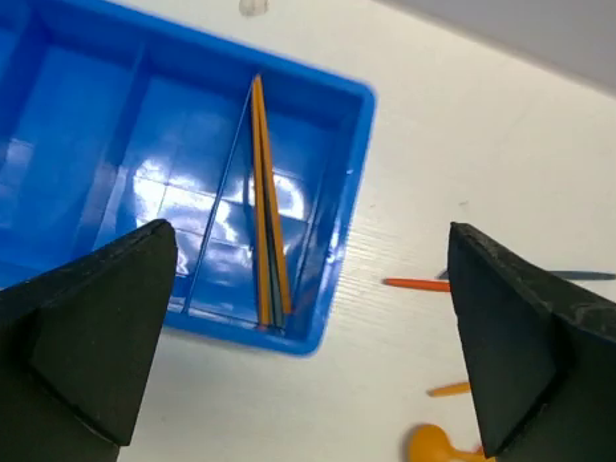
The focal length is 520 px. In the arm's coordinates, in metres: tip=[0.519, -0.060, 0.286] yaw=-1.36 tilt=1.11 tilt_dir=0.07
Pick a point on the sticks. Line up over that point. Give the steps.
Sticks: pixel (267, 210)
Going straight down, the gripper lands at: (231, 266)
Gap right in the picture ≈ 0.023 m
Gap up in the picture ≈ 0.042 m
Picture right, in the arm's axes = (cos(yaw), sin(yaw)) = (cos(-1.36), sin(-1.36)) = (0.209, -0.978)
Picture up, in the arm's axes = (-sin(yaw), cos(yaw)) = (0.978, 0.209)
Move = gap right × picture right + gap up × picture up = 0.023 × (0.209, -0.978) + 0.042 × (0.978, 0.209) = (0.046, -0.014) m
Goal = tip + move = (0.519, -0.060) + (0.046, -0.014) = (0.565, -0.074) m
Distance to move = √(0.046² + (-0.014)²) = 0.048 m
Lined up before the move (within 0.02 m)? 0.048 ≥ 0.02, so no
